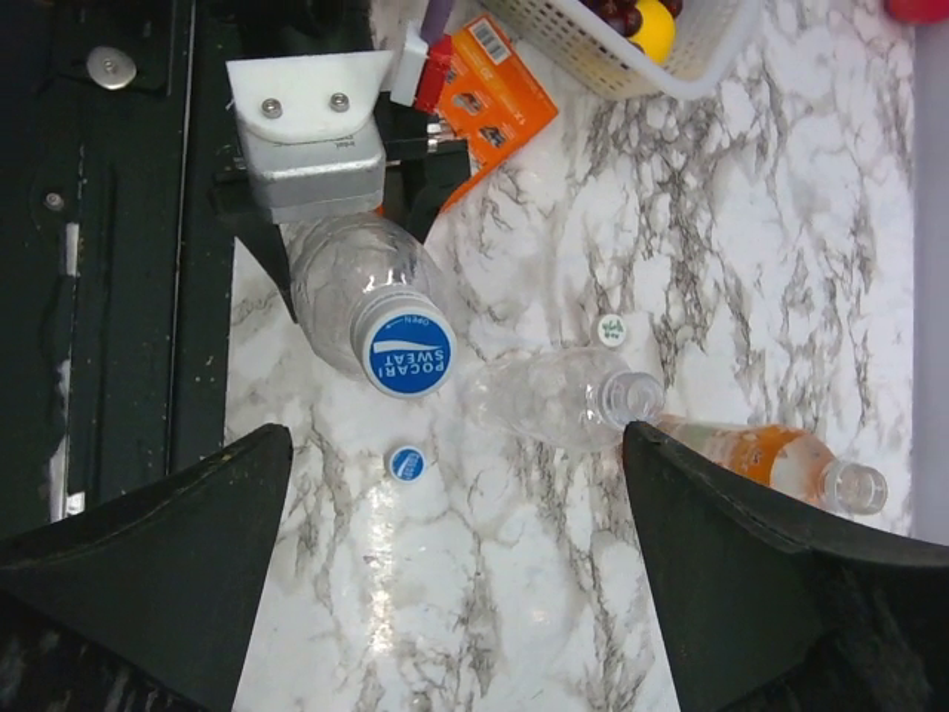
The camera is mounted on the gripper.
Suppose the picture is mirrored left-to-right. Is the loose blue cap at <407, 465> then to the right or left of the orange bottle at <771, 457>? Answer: right
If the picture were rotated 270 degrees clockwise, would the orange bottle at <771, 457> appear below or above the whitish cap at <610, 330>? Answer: above
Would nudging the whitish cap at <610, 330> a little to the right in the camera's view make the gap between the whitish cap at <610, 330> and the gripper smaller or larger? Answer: larger
